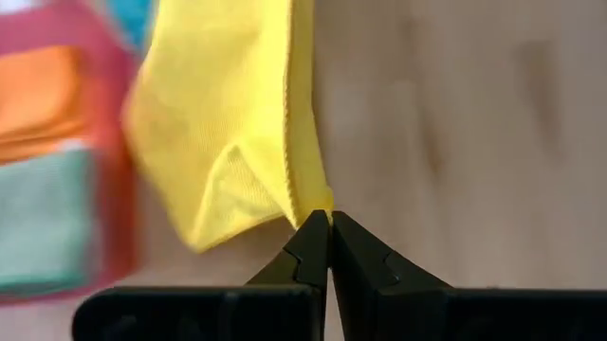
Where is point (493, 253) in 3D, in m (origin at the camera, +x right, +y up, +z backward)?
(0.157, -0.067, -0.255)

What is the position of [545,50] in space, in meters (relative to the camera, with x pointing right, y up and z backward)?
(0.216, 0.111, -0.273)

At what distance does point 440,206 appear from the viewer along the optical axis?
0.871 feet

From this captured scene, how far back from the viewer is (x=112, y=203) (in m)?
0.27

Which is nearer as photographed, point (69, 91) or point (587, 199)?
point (587, 199)

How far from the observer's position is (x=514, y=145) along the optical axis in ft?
0.87

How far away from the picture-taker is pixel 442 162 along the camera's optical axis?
27.1 cm

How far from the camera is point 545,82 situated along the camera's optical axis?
26.9 centimetres

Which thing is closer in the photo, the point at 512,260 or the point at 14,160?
the point at 512,260

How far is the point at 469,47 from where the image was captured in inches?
11.13

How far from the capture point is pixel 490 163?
0.871ft

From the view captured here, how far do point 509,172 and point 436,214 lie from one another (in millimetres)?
72

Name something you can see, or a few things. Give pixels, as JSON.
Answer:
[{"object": "yellow towel", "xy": [238, 134]}]

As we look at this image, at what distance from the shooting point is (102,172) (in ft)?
0.88

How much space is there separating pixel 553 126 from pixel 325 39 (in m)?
0.22

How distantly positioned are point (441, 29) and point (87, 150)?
0.33 metres

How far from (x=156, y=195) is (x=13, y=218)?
10.7 cm

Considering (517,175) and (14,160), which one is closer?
(517,175)
